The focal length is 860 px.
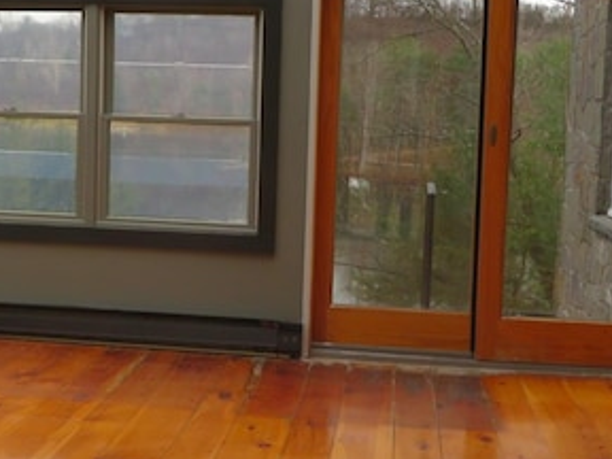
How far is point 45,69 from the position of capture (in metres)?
4.62

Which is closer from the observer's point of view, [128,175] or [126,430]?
[126,430]

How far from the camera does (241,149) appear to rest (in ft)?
15.1

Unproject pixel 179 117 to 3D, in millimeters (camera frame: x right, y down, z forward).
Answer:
(-683, -602, 4579)

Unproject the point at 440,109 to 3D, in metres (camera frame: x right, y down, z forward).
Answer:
(0.68, -0.62, 4.41)

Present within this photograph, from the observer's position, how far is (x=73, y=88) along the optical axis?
4603 millimetres

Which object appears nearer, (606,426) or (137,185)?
(606,426)

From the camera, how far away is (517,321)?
4.43 m

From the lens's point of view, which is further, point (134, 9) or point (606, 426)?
point (134, 9)

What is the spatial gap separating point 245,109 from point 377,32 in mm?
797

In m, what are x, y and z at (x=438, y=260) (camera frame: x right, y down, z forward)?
(0.68, 0.15, 4.51)

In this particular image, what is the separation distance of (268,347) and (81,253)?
114cm

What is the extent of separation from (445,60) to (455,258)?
1010 mm

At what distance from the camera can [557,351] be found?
445 cm

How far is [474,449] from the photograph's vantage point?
11.2 feet

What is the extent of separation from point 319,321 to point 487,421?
116 centimetres

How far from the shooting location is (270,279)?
15.1 ft

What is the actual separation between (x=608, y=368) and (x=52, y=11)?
3.45 meters

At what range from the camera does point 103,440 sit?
10.9 ft

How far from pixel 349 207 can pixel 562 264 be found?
110cm

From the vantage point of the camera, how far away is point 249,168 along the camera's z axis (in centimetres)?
457
